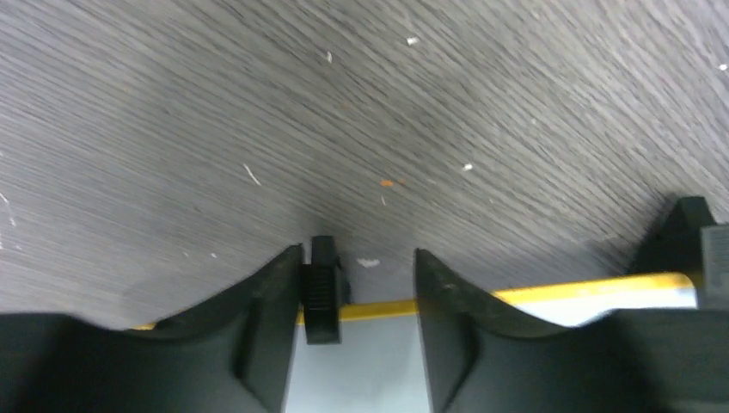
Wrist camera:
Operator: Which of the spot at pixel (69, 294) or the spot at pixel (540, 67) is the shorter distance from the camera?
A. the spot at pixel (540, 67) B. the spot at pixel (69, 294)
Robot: A
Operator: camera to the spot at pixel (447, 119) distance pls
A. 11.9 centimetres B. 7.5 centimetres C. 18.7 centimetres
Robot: A
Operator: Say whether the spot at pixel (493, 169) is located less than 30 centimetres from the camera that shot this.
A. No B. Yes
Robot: B
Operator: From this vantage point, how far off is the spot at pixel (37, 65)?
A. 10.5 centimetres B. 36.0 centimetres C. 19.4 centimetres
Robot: A
